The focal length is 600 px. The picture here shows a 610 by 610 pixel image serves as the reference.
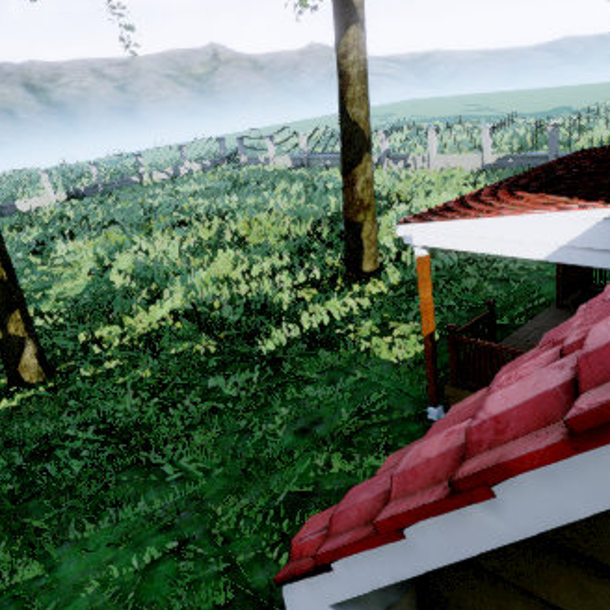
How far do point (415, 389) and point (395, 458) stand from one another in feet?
24.9

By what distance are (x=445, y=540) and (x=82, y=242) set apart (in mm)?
24861

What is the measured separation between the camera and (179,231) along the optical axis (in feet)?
79.3

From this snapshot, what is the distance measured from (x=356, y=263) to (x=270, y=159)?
25.5m

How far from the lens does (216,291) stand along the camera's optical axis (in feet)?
53.9

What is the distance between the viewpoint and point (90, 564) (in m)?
7.63

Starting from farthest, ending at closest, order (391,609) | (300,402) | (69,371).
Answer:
(69,371) > (300,402) > (391,609)

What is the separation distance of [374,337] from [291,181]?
21346 mm

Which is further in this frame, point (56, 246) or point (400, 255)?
point (56, 246)

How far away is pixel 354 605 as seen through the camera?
7.18 feet

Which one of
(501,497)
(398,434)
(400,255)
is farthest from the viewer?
(400,255)

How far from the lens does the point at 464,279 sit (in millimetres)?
14351

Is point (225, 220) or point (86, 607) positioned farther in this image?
point (225, 220)

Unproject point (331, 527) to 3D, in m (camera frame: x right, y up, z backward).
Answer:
(0.11, -0.83, -2.20)

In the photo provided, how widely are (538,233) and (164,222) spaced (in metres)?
21.5

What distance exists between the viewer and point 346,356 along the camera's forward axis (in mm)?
11821

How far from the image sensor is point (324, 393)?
414 inches

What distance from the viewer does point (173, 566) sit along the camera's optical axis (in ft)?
24.0

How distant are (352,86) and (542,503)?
546 inches

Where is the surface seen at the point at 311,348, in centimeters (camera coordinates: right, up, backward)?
(19, -91, -1234)

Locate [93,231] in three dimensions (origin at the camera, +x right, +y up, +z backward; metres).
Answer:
(-8.99, 3.16, -26.69)

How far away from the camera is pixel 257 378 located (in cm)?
1165

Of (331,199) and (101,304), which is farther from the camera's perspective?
(331,199)
